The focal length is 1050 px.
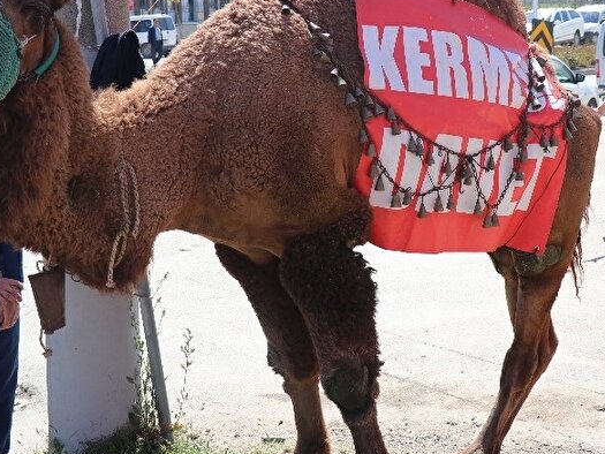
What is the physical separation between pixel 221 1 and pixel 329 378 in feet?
196

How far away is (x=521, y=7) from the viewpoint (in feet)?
16.8

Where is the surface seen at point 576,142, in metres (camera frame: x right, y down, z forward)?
(1.38, -0.43, 5.24)

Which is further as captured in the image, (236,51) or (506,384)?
(506,384)

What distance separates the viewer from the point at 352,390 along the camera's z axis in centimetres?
431

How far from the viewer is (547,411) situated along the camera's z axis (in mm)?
6174

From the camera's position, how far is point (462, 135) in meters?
4.58

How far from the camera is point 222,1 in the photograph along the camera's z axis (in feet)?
205

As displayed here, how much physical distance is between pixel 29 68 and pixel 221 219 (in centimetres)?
106

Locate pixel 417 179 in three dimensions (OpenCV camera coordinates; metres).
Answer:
(0.49, -0.20, 4.48)

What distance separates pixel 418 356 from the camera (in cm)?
717

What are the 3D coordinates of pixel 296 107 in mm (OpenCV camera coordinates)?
(-23, -473, 4158)

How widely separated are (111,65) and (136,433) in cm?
192

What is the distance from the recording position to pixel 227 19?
169 inches

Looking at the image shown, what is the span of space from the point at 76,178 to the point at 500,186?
2007 mm

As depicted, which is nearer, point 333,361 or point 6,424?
point 333,361

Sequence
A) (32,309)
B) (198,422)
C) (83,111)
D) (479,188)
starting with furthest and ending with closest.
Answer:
(32,309) > (198,422) > (479,188) > (83,111)

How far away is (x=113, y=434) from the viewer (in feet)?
17.5

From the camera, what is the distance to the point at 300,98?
13.7 feet

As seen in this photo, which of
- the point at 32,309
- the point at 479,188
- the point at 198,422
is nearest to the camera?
the point at 479,188

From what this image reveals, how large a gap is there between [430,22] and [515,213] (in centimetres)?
105

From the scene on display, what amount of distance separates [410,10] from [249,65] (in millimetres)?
842

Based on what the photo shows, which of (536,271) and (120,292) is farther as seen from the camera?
(536,271)
